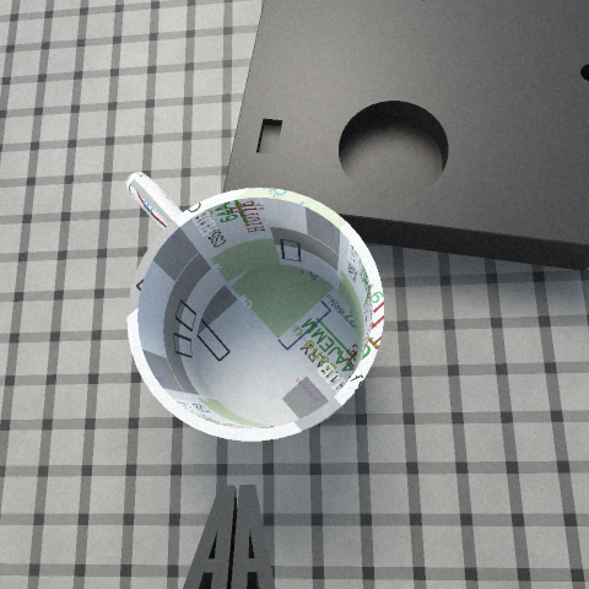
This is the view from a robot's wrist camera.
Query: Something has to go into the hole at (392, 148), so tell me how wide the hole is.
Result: Roughly 4.7 centimeters
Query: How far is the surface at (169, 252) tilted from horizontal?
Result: Roughly 89 degrees
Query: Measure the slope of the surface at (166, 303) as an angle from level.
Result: Roughly 88 degrees
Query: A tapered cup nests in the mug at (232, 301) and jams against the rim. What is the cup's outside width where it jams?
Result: Roughly 8.0 centimeters
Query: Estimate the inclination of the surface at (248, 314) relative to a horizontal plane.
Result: Roughly 0 degrees
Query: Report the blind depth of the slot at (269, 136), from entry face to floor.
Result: Roughly 0.5 centimeters
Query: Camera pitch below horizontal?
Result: Roughly 75 degrees
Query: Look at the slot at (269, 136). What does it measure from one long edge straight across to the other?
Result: Roughly 0.9 centimeters
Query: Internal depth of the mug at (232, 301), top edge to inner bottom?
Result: Roughly 7.0 centimeters
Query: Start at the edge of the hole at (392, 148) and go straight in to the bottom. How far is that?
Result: Roughly 1.5 centimeters
